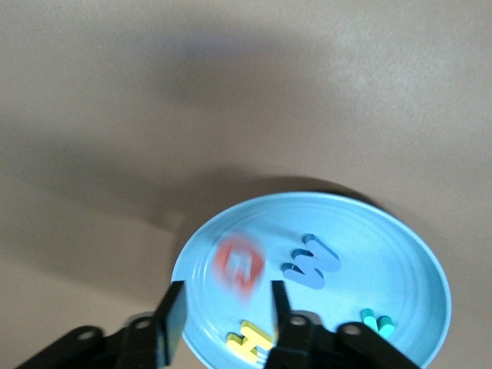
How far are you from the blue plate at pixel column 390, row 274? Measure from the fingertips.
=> Measured from the fingertips, the blue plate at pixel column 390, row 274 is 124 mm away.
